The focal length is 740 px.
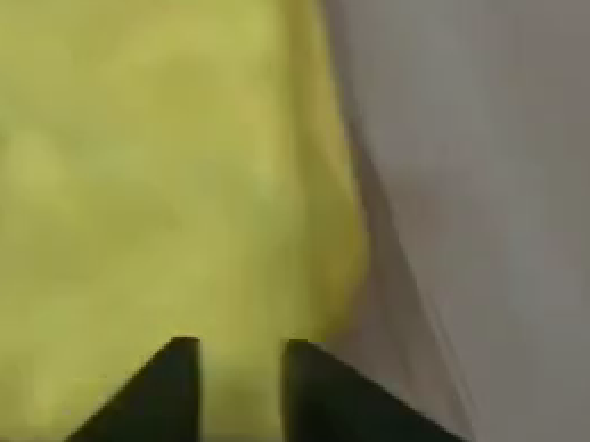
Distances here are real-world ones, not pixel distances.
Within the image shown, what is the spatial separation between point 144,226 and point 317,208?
0.041 m

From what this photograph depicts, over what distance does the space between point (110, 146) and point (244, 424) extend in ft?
0.233

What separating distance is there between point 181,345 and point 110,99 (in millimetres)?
91

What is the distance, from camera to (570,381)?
0.603ft

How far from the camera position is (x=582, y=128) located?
20.7 centimetres

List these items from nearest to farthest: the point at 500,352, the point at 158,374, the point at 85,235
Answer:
the point at 158,374 → the point at 85,235 → the point at 500,352

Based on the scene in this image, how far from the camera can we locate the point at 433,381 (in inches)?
7.04

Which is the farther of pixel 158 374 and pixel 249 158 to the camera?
pixel 249 158

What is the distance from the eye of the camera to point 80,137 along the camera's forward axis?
169 millimetres

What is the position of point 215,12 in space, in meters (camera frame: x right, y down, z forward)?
(-0.021, -0.054, 0.191)

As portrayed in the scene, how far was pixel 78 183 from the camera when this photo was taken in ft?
0.541

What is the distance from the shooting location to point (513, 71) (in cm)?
21.0

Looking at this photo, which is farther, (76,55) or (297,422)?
(76,55)

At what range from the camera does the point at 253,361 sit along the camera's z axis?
0.544 ft

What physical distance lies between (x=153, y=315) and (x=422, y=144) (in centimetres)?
8.4

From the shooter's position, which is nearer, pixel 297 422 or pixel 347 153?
pixel 297 422

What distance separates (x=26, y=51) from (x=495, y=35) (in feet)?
0.412

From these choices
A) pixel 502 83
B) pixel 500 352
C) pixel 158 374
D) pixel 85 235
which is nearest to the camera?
pixel 158 374

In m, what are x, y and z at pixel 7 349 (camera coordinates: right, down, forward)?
(-0.062, 0.028, 0.152)

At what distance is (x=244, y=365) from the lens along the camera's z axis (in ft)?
0.543

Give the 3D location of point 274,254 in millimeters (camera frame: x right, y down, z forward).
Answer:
(-5, 8, 173)

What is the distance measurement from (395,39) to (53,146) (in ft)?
0.320

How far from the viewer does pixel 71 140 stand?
169mm
